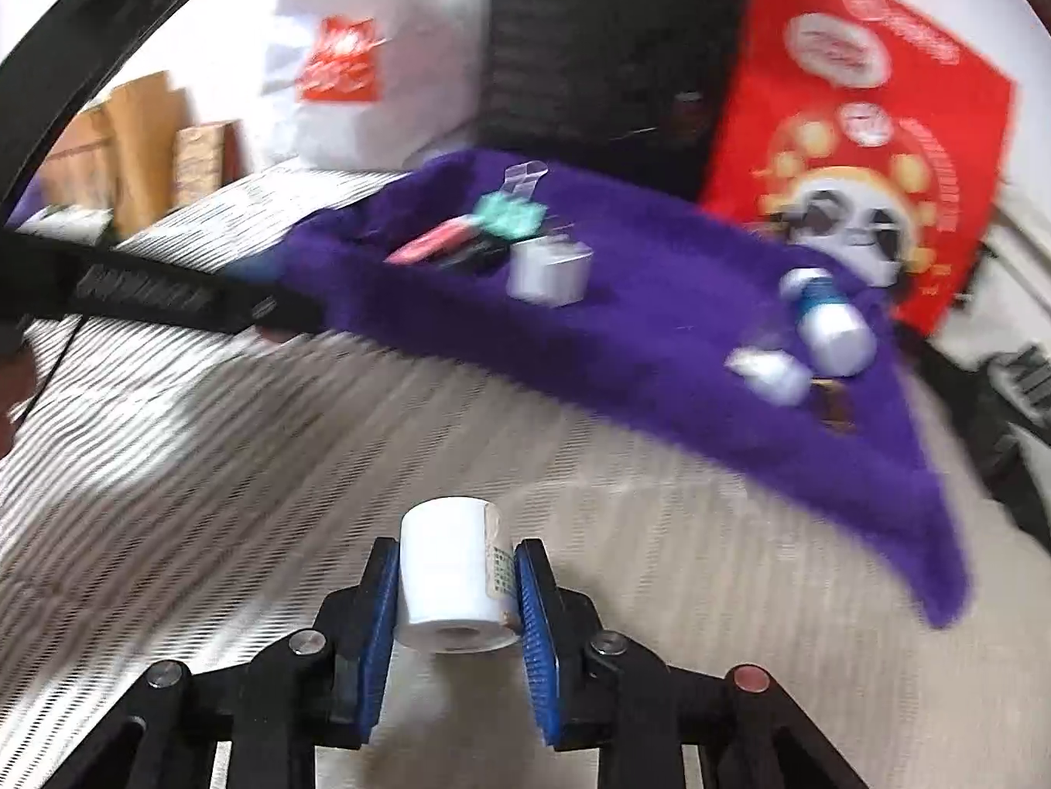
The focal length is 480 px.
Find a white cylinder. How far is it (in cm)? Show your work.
Pixel: (458, 581)
Endpoints: (400, 574), (515, 574)
Span in pixels = 515 - 400 = 115 px
Physical span ≈ 2.6 cm
Distance = focal length · physical span / span in pixels = 480 · 2.6 / 115 = 10.9 cm
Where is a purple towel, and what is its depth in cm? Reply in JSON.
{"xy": [682, 287], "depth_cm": 26.6}
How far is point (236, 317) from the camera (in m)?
0.11
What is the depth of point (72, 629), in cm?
11.4
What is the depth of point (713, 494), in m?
0.17
